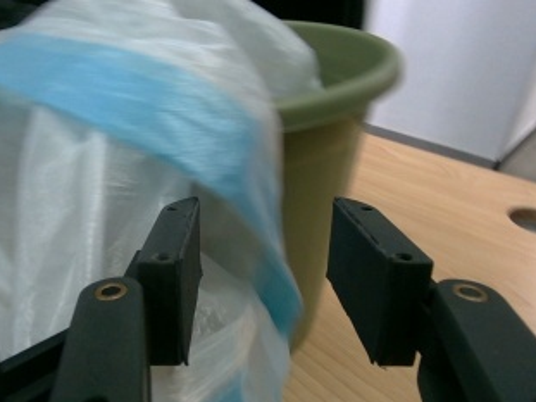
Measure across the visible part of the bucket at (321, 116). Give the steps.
Real size ≈ 21.8 cm
Opposite edges: (298, 344), (346, 29)
Size in the image = sqrt((346 - 298)^2 + (344 - 29)^2) = 319 px
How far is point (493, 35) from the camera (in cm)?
145.0
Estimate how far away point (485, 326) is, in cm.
5.8
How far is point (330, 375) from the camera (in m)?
0.26
